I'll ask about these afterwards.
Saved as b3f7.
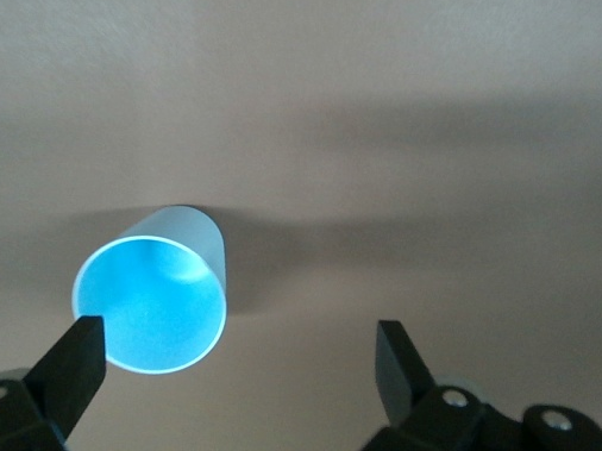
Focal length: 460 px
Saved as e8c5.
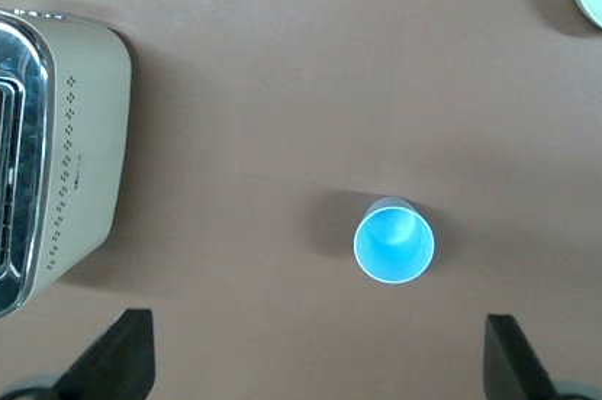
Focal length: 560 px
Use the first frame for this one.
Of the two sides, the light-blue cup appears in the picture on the left.
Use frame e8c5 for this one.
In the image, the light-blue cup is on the right.
